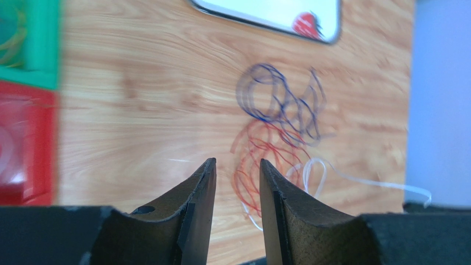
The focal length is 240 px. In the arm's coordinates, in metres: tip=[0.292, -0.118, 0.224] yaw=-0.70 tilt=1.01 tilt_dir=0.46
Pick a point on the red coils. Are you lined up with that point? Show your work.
Red coils: at (260, 149)
Spot straight below the gripper: (156, 149)
Gap right in the picture ≈ 0.180 m
Gap up in the picture ≈ -0.003 m
Picture right, in the arm's axes = (cos(yaw), sin(yaw)) = (cos(-0.70), sin(-0.70)) = (0.765, -0.644)
Picture up, in the arm's axes = (-sin(yaw), cos(yaw)) = (0.644, 0.765)
Move = gap right × picture right + gap up × picture up = 0.180 × (0.765, -0.644) + (-0.003) × (0.644, 0.765) = (0.136, -0.118) m
Target = tip + move = (0.292, -0.118) + (0.136, -0.118) = (0.428, -0.236) m
Length of the move = √(0.136² + (-0.118)²) = 0.180 m
Lined up (within 0.02 m)? 0.180 ≥ 0.02, so no
